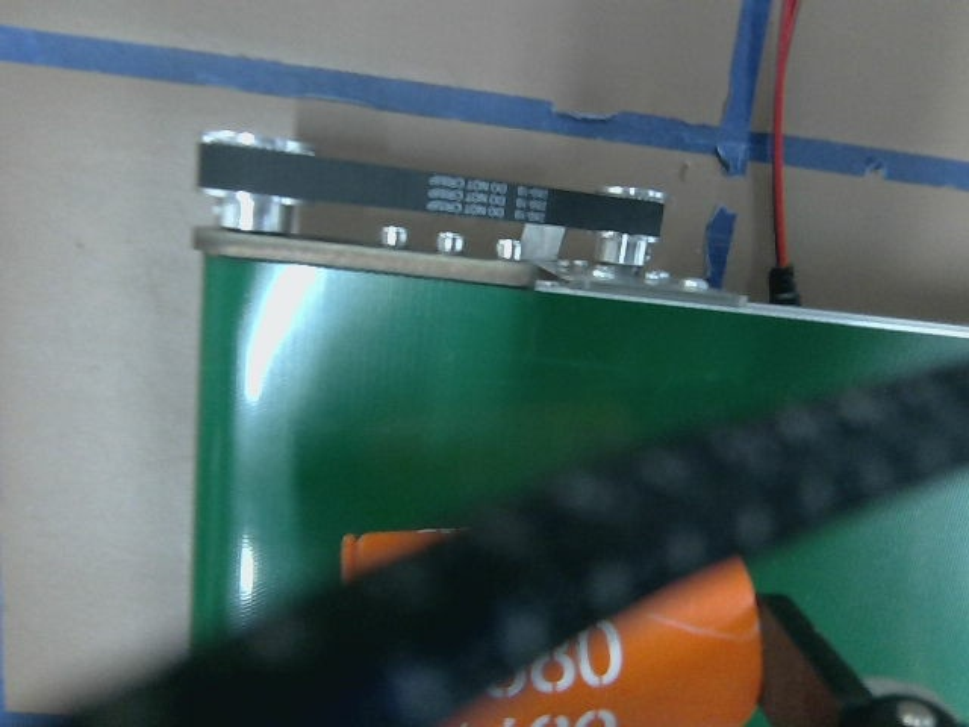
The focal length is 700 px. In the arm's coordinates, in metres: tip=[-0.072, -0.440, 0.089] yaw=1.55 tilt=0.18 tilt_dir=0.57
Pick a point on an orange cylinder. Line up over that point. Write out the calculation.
Orange cylinder: at (674, 662)
Where the gripper would land: (542, 617)
Gap right in the image ≈ 0.022 m
Gap up in the image ≈ 0.004 m
Image right, in the arm's axes = (cos(yaw), sin(yaw)) = (cos(1.55), sin(1.55)) = (0.021, 1.000)
Image up, in the arm's axes = (-sin(yaw), cos(yaw)) = (-1.000, 0.021)
Move = gap right * image right + gap up * image up = 0.022 * (0.021, 1.000) + 0.004 * (-1.000, 0.021) = (-0.004, 0.022) m
Target = tip + move = (-0.072, -0.440) + (-0.004, 0.022) = (-0.076, -0.418) m
Distance to move = sqrt((-0.004)^2 + 0.022^2) = 0.022 m
Already lined up (within 0.02 m)? 0.022 >= 0.02, so no
